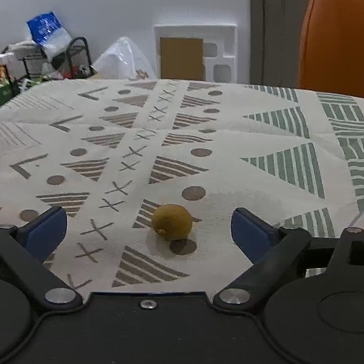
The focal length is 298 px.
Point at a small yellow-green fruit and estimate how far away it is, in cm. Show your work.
Position in the image: (172, 221)
Endpoints: (151, 222), (192, 222)
Size in the image = 192 - 151 = 41 px
True size ≈ 2.9 cm
Distance from the camera = focal length * true size / size in the image = 298 * 2.9 / 41 = 21.1 cm
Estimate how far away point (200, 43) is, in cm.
152.4
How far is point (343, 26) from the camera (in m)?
0.47
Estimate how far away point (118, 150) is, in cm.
29.4
